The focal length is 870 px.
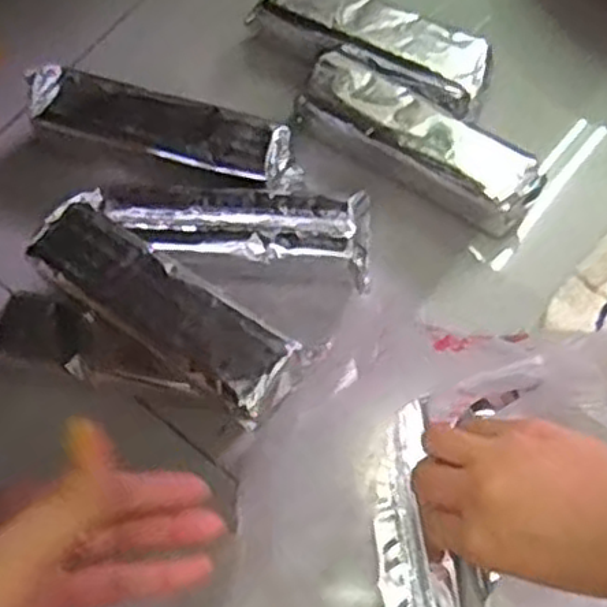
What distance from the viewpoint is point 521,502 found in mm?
364

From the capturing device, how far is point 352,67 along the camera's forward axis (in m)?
0.570

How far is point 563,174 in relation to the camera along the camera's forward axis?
2.202ft

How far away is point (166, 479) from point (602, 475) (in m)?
0.185

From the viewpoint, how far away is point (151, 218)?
0.540m

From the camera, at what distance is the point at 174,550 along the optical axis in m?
0.385

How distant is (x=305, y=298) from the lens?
0.570 meters

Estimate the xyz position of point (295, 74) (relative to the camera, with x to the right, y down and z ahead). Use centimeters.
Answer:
(-0.5, -16.3, 61.5)

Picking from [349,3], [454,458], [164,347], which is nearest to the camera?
[454,458]

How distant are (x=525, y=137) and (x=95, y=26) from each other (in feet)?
1.121

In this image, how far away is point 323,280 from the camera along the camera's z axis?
570 mm

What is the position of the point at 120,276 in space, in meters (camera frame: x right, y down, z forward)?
(-0.098, -0.015, 0.479)

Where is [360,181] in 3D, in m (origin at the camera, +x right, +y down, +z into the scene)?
(0.039, -0.083, 0.586)

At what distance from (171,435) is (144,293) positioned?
0.110m

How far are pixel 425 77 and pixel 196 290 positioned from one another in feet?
0.724

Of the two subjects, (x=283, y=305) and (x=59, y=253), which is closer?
(x=59, y=253)

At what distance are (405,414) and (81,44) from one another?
0.369 metres

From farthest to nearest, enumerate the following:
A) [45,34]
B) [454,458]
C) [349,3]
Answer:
[45,34]
[349,3]
[454,458]

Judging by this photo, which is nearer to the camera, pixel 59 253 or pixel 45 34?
pixel 59 253

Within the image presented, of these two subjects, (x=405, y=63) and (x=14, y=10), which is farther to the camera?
(x=14, y=10)

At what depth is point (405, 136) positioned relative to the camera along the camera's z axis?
550mm

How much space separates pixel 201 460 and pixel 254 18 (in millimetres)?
306

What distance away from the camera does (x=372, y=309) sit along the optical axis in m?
0.566
